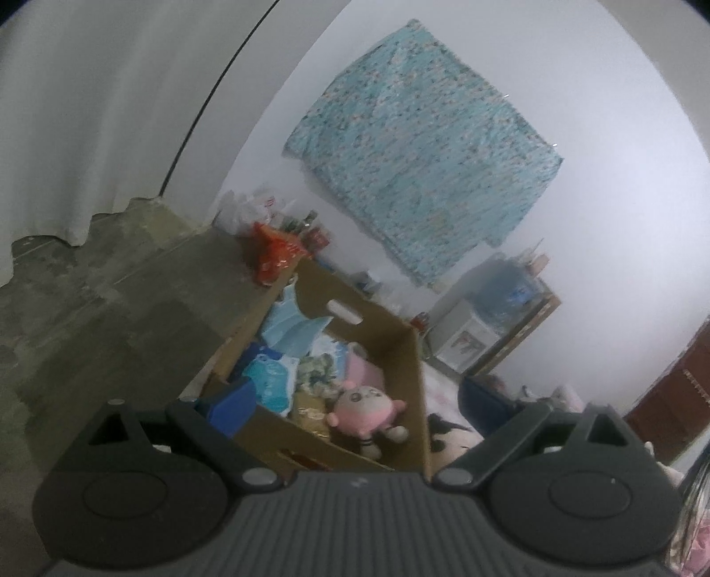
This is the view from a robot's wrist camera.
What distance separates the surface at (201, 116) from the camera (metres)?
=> About 1.162 metres
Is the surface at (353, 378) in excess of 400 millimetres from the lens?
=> Yes
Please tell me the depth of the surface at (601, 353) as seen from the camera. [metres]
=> About 2.046 metres
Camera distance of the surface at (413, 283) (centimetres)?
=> About 208.7 centimetres
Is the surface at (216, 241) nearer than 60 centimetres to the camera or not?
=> No
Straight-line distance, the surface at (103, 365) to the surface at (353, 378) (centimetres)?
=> About 66.0 centimetres
